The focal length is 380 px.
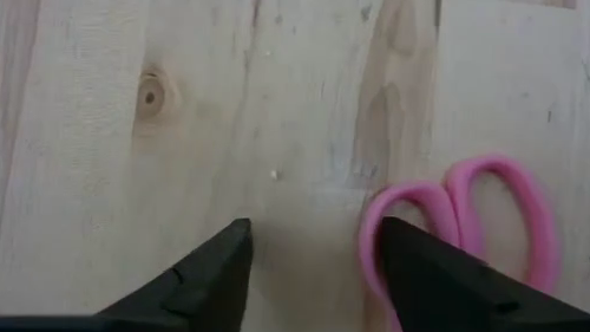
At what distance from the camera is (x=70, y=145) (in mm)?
100

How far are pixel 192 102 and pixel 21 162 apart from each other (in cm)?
4.8

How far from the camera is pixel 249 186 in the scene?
104 mm

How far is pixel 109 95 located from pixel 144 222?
0.04m

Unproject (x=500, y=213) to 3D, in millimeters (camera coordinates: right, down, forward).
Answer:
(59, 14, 111)

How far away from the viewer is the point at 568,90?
0.12 metres

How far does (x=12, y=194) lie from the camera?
0.321 ft

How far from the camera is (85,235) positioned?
9.9 cm

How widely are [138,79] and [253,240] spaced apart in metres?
0.05

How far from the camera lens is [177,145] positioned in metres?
0.10

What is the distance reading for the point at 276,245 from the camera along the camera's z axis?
0.10m

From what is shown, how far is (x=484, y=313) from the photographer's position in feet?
0.20

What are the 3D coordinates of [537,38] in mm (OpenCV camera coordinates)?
(72, -38, 116)

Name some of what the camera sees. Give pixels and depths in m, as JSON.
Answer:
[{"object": "pink plastic-handled scissors", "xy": [467, 228], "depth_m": 0.108}]

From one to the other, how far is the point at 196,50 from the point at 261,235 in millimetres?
54
